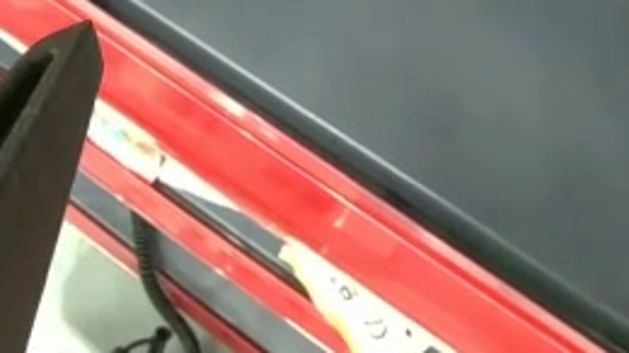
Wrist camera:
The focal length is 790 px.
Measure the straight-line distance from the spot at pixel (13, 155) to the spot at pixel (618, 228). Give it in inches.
7.2 in.
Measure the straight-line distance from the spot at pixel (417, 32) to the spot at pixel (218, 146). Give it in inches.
2.9 in.
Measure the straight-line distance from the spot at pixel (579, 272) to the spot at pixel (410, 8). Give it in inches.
3.9 in.
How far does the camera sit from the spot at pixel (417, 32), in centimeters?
25.4 cm.
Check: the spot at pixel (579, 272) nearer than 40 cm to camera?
Yes.
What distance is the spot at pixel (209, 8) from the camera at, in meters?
0.260 m.
